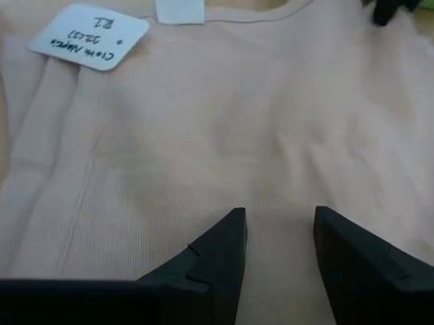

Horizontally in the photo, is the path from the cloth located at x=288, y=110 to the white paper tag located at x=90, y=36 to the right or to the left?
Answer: left
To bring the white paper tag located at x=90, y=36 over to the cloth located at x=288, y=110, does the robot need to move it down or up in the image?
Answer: down
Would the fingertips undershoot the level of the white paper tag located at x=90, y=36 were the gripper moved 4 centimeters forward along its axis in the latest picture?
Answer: yes
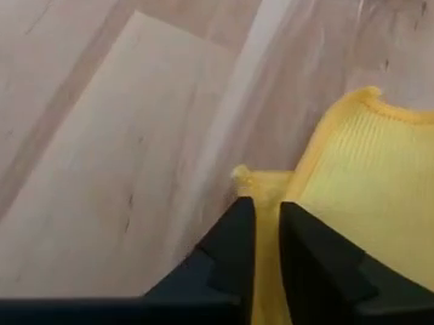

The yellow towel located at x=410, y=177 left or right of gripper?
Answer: right
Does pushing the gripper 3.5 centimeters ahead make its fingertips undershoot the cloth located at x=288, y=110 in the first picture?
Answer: yes
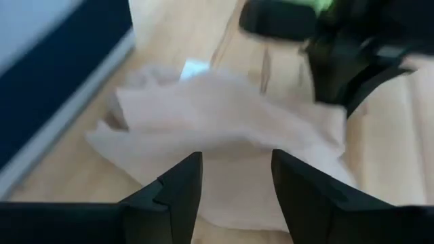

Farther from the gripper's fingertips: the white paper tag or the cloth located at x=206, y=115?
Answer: the white paper tag
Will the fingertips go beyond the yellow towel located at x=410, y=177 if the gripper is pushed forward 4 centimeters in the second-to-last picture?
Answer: yes
